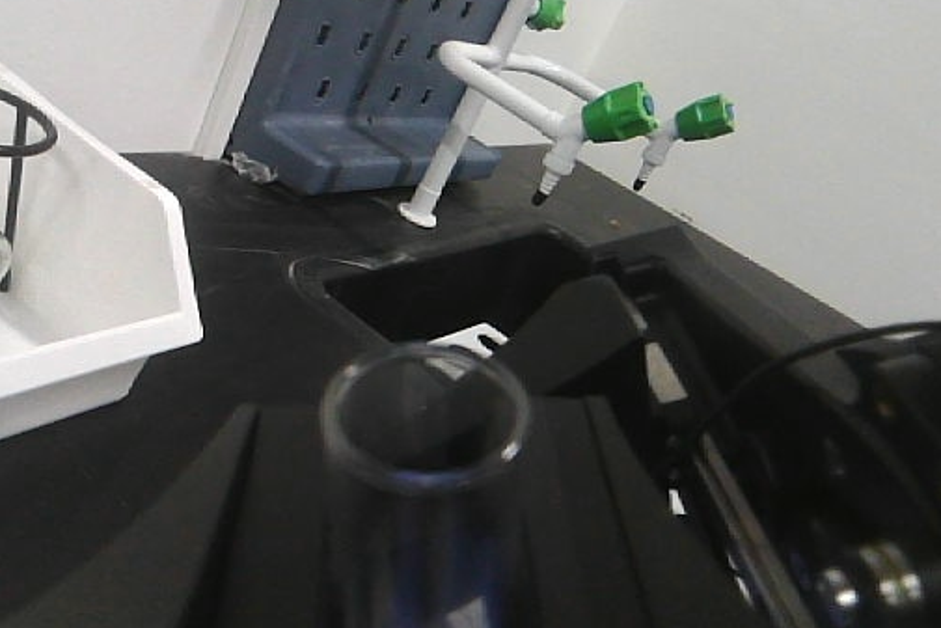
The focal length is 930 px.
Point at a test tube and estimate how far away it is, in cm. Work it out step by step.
Pixel: (423, 504)
Endpoints: (332, 530), (518, 530)
Size in the image = 518 - 332 = 186 px
Physical size ~ 1.7 cm
Depth = focal length * physical size / size in the image = 930 * 1.7 / 186 = 8.5 cm
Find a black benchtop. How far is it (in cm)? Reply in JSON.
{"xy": [246, 354], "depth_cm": 60.4}
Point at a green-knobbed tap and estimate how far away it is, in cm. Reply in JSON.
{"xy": [591, 105], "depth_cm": 72.8}
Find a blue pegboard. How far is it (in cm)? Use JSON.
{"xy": [403, 10], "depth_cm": 96.5}
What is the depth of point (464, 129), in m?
0.927
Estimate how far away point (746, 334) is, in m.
0.228
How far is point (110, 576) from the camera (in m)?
0.080
